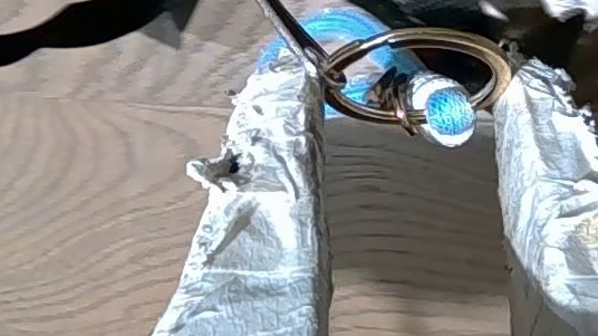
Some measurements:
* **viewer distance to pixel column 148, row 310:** 14.7 in
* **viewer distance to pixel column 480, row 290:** 11.7 in
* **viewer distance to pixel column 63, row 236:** 15.2 in
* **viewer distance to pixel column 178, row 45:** 13.0 in
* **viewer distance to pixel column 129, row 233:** 14.5 in
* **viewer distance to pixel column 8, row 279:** 16.2 in
